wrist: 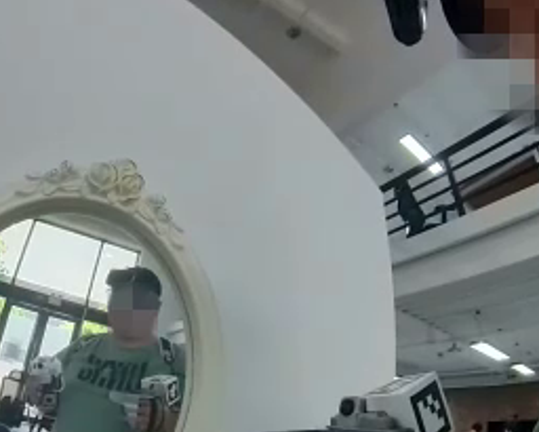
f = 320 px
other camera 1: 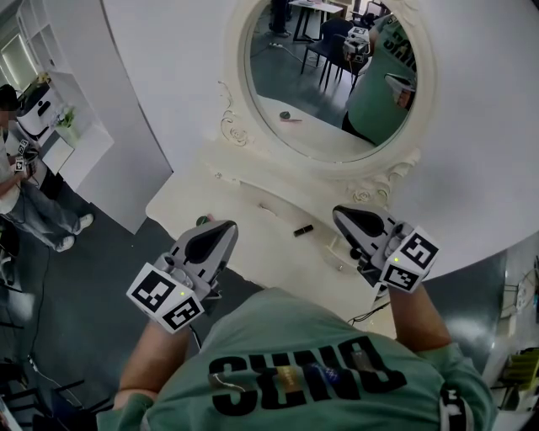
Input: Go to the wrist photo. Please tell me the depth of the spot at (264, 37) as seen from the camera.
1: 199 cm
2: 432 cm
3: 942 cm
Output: 2
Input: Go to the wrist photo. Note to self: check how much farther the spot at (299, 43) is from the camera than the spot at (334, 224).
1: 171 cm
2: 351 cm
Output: 2
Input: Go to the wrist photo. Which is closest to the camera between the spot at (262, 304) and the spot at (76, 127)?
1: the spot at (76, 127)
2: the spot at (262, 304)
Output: 1
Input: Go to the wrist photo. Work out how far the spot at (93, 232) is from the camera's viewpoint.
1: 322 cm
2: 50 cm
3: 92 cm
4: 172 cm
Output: 2
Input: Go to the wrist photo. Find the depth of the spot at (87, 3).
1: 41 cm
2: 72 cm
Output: 2
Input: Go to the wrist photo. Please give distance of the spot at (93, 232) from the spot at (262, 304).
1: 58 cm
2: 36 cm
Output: 2
